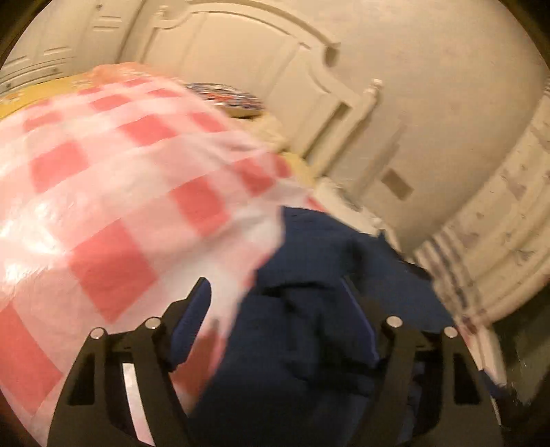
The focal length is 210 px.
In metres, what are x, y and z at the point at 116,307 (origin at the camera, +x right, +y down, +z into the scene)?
(-0.109, 0.056, 0.108)

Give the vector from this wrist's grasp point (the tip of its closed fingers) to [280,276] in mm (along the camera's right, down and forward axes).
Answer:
(5, 9, 53)

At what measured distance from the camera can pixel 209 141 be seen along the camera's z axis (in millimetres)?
252

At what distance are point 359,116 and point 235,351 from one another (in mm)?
991

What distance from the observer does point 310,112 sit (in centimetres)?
90.0

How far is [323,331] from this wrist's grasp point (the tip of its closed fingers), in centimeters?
6.9

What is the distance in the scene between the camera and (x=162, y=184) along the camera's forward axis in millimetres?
174

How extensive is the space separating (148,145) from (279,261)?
0.583 feet

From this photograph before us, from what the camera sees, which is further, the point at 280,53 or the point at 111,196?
the point at 280,53

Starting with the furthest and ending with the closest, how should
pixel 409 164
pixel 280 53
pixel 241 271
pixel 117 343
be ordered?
pixel 409 164 > pixel 280 53 > pixel 241 271 > pixel 117 343

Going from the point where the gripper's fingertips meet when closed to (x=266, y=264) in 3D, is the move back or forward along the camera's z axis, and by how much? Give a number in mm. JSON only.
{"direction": "forward", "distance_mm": 66}

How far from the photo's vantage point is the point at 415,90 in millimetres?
696

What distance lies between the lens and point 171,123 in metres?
0.217

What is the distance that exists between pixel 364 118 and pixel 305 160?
37.2 cm

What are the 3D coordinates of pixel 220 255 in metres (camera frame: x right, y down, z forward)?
(-0.053, 0.029, 0.205)

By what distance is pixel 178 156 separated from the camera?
0.200 meters

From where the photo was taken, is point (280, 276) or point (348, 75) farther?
point (348, 75)

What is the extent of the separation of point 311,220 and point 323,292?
110 mm

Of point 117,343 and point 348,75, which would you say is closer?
point 117,343

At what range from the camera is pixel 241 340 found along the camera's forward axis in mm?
142

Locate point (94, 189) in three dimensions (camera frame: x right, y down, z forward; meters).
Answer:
(-0.142, -0.029, 0.121)

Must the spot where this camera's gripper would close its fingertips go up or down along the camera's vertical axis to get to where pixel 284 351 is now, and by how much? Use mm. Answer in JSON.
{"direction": "down", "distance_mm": 63}

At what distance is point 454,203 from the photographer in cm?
87.0

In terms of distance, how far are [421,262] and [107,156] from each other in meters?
1.076

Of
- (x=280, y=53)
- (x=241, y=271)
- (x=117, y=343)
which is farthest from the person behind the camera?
(x=280, y=53)

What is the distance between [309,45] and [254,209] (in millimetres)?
961

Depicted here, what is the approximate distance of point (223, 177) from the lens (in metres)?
0.248
